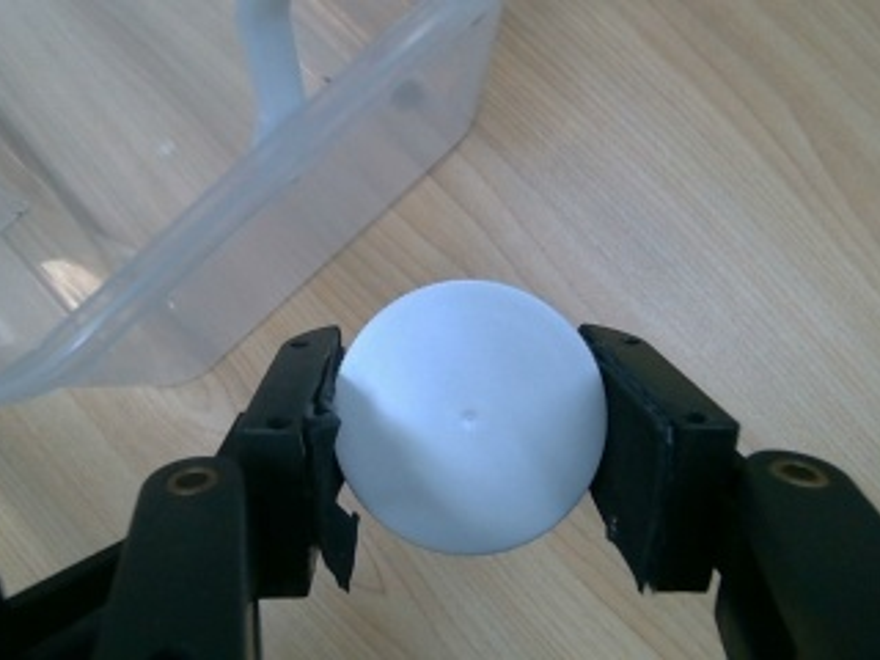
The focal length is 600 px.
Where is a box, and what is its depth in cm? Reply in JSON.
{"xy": [78, 229], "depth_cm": 22.1}
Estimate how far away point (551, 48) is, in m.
0.230
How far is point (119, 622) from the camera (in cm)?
4.9
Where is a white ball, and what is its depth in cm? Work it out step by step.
Location: (471, 402)
Opposite edges: (471, 281), (471, 551)
Size in the image = 551 − 281 = 270 px
Actual size ≈ 3.8 cm
Depth = focal length × actual size ÷ size in the image = 600 × 3.8 ÷ 270 = 8.4 cm
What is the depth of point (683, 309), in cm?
21.9
